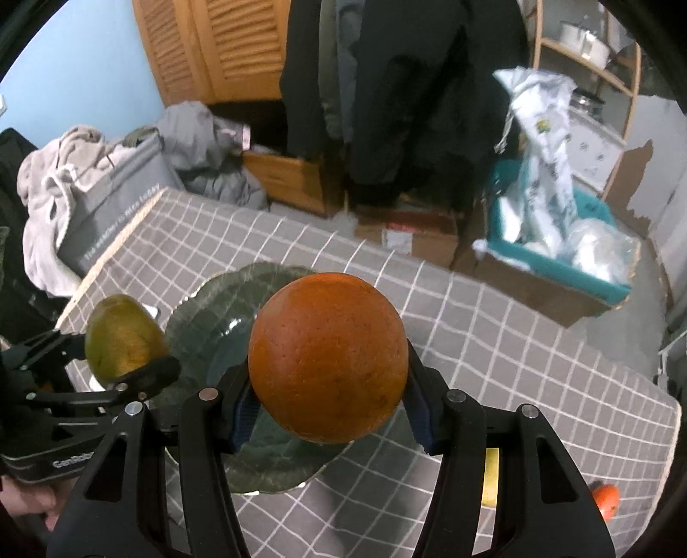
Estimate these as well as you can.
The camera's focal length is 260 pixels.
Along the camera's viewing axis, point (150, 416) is 6 cm out.
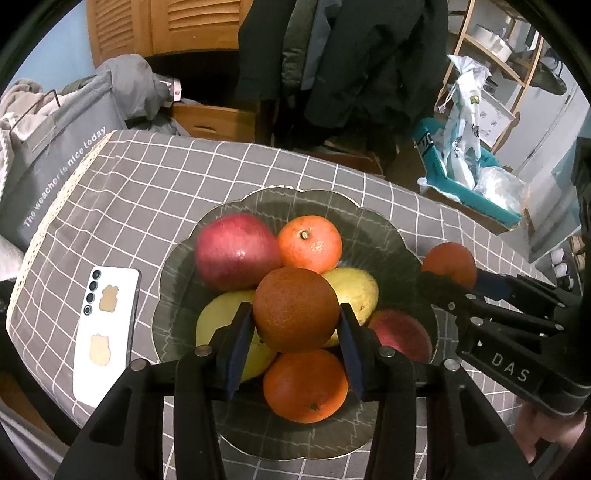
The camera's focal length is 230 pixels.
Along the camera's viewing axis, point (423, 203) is 28 cm out.
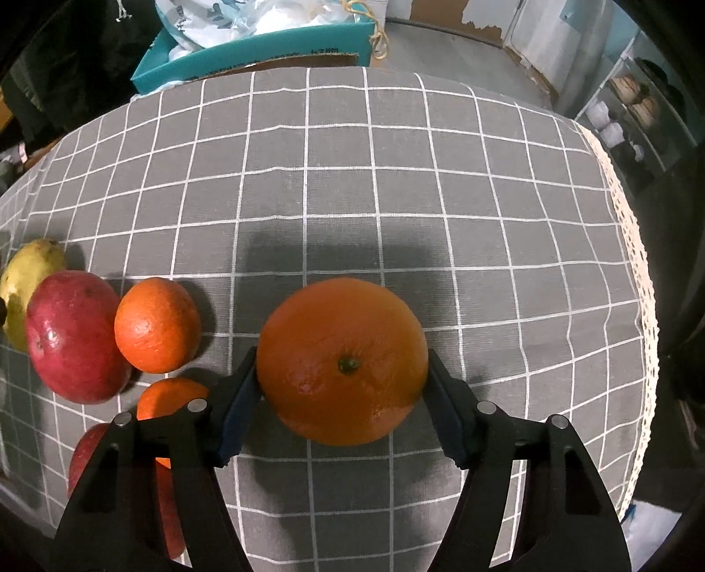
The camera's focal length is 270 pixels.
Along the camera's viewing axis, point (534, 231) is 14 cm out.
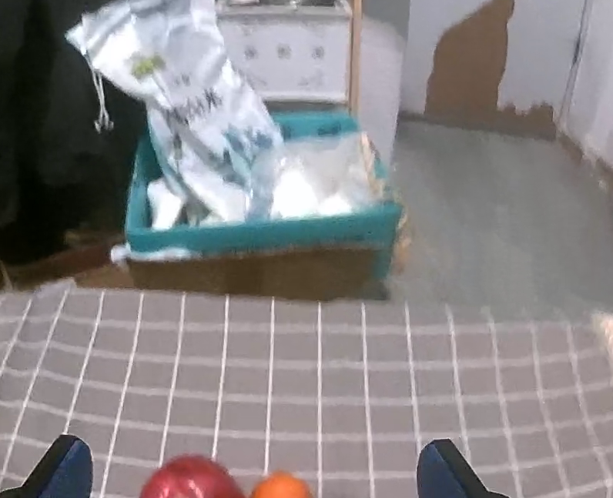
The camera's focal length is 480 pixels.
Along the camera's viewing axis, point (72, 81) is 59 cm out.
